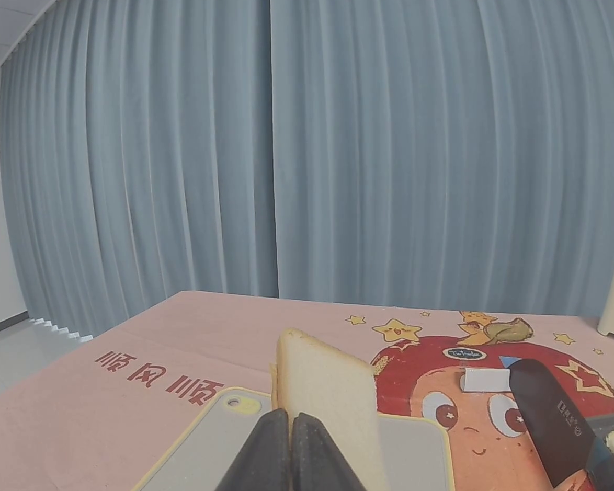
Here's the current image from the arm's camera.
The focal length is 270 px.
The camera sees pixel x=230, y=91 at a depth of 1037 millimetres.
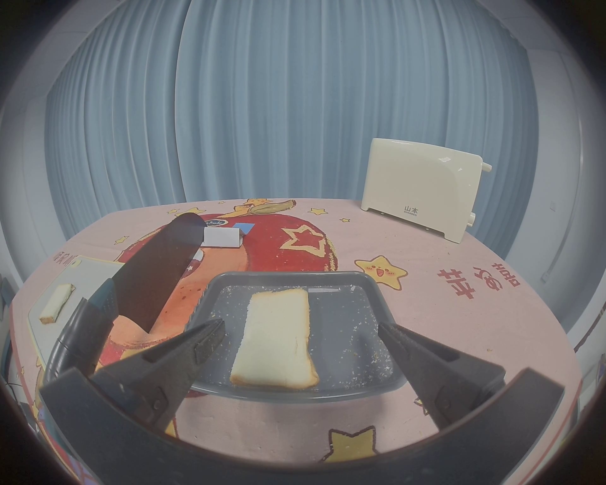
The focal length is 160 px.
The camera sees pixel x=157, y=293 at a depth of 117 millimetres.
